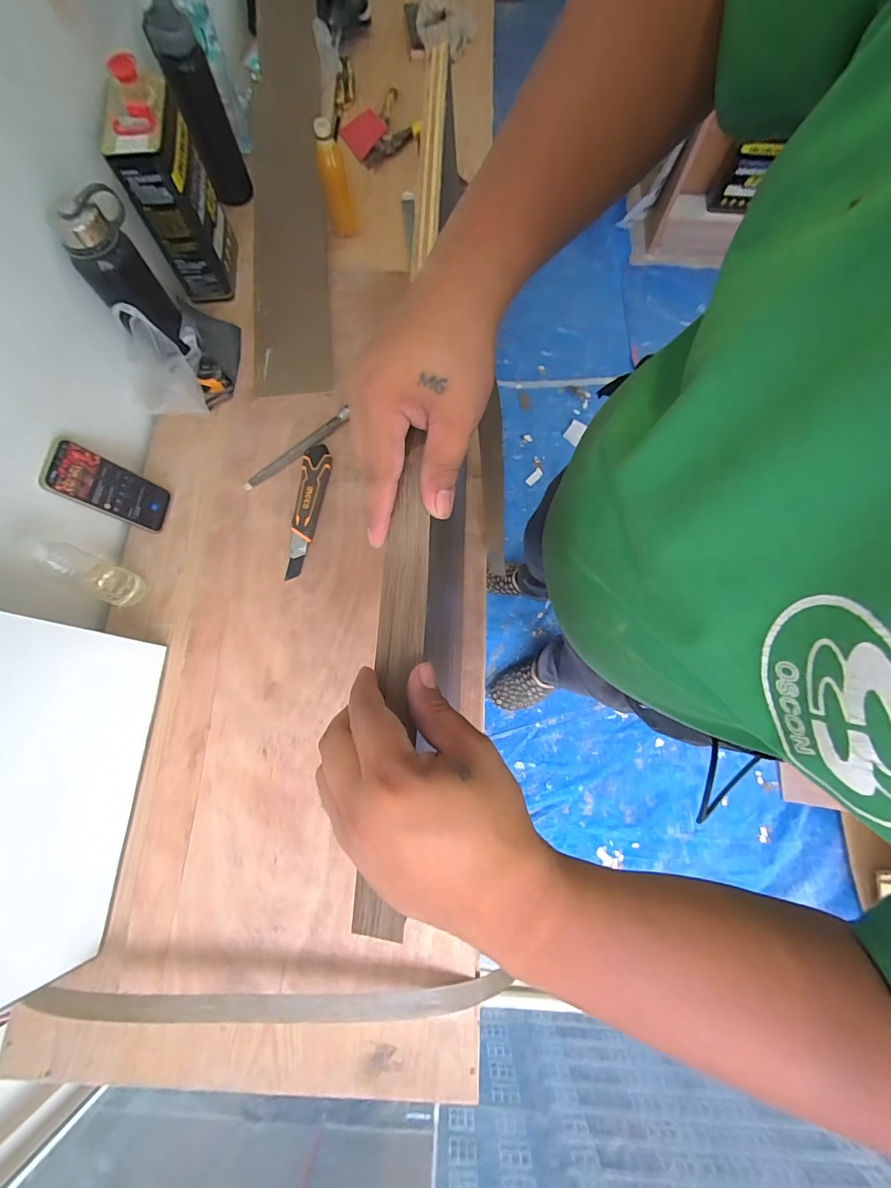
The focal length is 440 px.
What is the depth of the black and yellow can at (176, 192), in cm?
75.4
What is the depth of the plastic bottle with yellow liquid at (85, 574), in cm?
63.5
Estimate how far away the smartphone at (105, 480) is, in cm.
67.8
